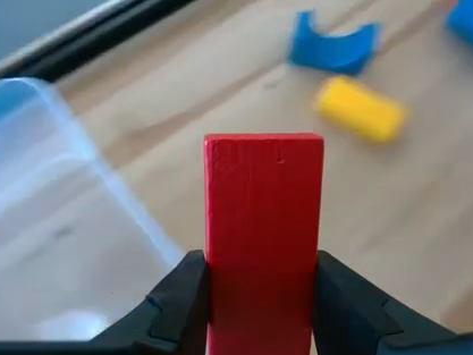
What is the true 3D distance from the yellow block at column 352, row 106 to the red block at column 263, row 168, in cm?
=> 22.0cm
For a two-finger grasp, how wide is the yellow block at column 352, row 106, in cm?
=> 3.4cm
Okay, the yellow block at column 352, row 106 versus the red block at column 263, row 168: which one's closer to the camera?
=> the red block
How big is the yellow block at column 352, row 106 along its longest side, in cm?
=> 6.6cm
